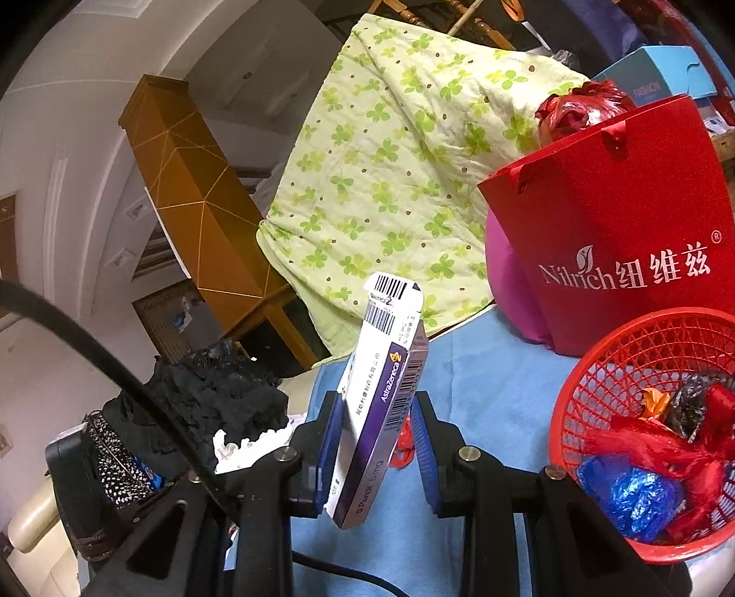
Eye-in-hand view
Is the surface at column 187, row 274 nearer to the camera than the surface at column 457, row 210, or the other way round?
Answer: The surface at column 457, row 210.
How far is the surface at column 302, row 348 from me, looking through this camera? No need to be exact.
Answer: 129 centimetres.
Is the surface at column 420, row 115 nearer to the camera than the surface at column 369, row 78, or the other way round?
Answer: The surface at column 420, row 115.
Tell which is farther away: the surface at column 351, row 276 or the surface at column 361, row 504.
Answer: The surface at column 351, row 276.
